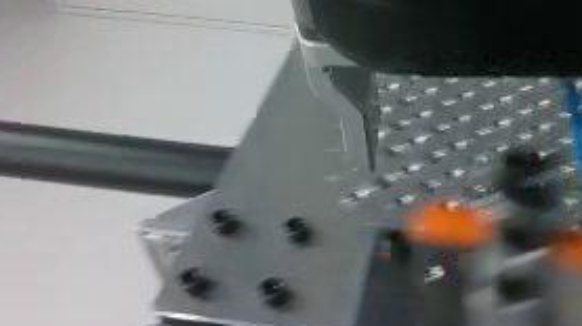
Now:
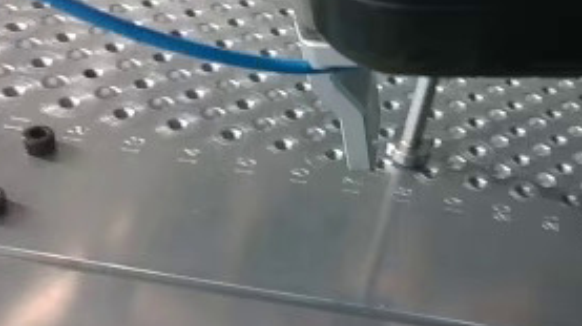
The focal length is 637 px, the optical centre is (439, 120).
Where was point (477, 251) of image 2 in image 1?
out of view
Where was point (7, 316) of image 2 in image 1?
out of view
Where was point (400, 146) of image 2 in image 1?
out of view
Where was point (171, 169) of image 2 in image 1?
out of view
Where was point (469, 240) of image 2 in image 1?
out of view
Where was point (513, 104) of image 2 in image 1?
out of view
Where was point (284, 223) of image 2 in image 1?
out of view
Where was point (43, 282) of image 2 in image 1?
out of view
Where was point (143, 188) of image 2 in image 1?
out of view
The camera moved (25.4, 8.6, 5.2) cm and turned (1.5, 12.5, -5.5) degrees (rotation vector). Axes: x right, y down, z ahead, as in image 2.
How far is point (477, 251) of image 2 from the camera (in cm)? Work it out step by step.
In image 1: out of view, so can't triangulate
Depth by eye: about 23.4 cm
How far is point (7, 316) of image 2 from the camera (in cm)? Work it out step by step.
In image 1: out of view, so can't triangulate
Depth by eye: about 17.3 cm
